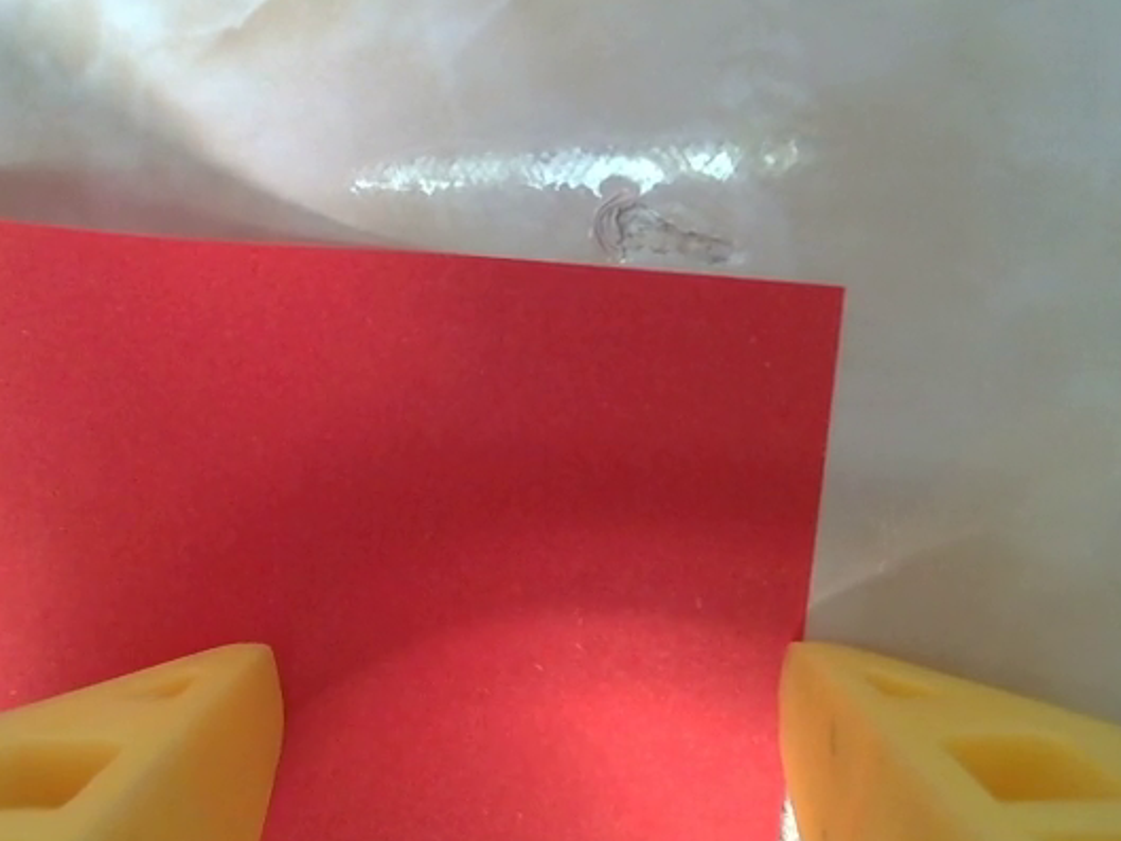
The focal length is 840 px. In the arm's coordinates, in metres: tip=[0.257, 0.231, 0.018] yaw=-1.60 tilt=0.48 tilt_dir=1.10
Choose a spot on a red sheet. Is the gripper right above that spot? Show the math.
Red sheet: pixel (505, 496)
Spot straight below the gripper: (547, 662)
Gap right in the image ~ -0.006 m
Gap up in the image ~ 0.020 m
Image right, in the arm's axes = (cos(yaw), sin(yaw)) = (cos(-1.60), sin(-1.60)) = (-0.029, -1.000)
Image up, in the arm's axes = (-sin(yaw), cos(yaw)) = (1.000, -0.029)
Move = gap right * image right + gap up * image up = -0.006 * (-0.029, -1.000) + 0.020 * (1.000, -0.029) = (0.020, 0.005) m
Goal = tip + move = (0.257, 0.231) + (0.020, 0.005) = (0.277, 0.236) m
Length of the move = sqrt(0.020**2 + 0.005**2) = 0.021 m
Lined up (within 0.02 m)? 0.021 >= 0.02, so no
